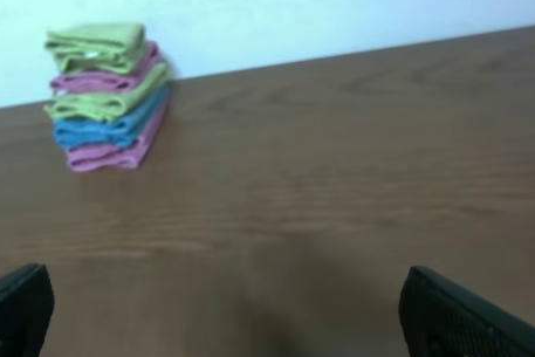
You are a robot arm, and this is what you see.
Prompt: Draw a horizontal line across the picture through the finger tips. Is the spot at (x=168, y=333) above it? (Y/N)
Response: N

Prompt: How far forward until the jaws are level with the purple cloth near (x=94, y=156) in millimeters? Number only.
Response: 363

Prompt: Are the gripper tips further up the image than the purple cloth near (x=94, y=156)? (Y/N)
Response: N

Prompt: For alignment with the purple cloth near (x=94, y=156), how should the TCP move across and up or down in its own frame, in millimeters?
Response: 166 left and 149 down

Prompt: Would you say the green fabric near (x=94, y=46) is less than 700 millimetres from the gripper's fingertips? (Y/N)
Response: Y

